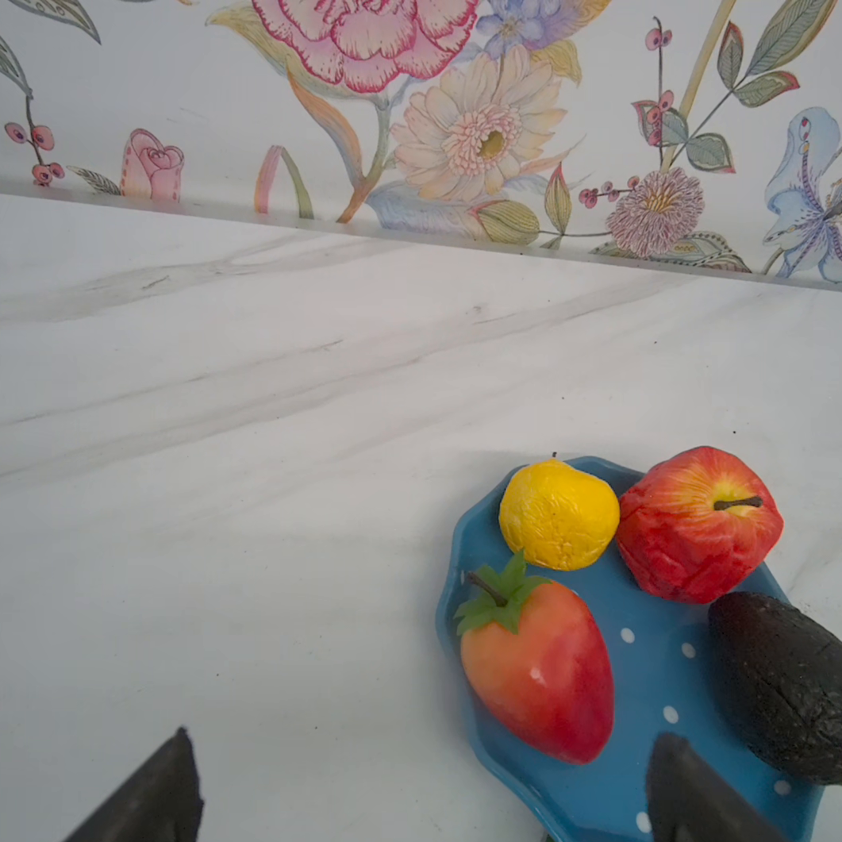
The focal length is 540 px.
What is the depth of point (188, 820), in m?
0.091
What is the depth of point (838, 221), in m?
0.534
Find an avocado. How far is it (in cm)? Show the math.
Location: (792, 689)
Endpoints: (744, 745), (829, 632)
Apparent size = √((829 − 744)² + (745 − 632)²) = 141 px
Physical size ≈ 5.8 cm
Distance = focal length × physical size ÷ apparent size = 540 × 5.8 ÷ 141 = 22.2 cm
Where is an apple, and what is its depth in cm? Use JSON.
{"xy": [697, 524], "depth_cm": 24.3}
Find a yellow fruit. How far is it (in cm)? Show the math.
Location: (559, 516)
Endpoints: (503, 493), (610, 541)
Apparent size = √((610 − 503)² + (541 − 493)²) = 117 px
Physical size ≈ 5.5 cm
Distance = focal length × physical size ÷ apparent size = 540 × 5.5 ÷ 117 = 25.4 cm
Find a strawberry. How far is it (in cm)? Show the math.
Location: (540, 675)
Endpoints: (474, 690), (601, 637)
Apparent size = √((601 − 474)² + (690 − 637)²) = 138 px
Physical size ≈ 5.6 cm
Distance = focal length × physical size ÷ apparent size = 540 × 5.6 ÷ 138 = 21.9 cm
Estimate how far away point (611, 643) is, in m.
0.270
